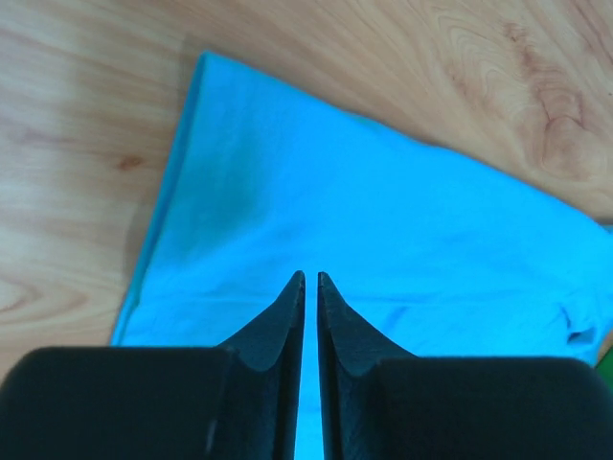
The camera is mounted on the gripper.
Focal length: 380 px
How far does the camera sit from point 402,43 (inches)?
I'd say 7.1 in.
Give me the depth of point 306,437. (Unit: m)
Maybe 0.285 m.
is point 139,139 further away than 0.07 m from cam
Yes.
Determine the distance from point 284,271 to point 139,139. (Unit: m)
I get 0.097 m.
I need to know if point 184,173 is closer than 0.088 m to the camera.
No.
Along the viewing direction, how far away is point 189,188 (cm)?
I'd say 15.9 cm.
